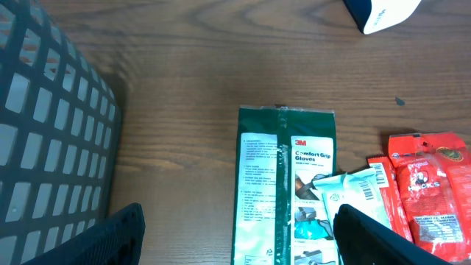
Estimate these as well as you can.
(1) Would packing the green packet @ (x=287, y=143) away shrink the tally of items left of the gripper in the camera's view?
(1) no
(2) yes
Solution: 1
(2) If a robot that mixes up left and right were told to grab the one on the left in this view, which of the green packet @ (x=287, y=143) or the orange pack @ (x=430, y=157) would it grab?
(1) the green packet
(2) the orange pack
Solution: 2
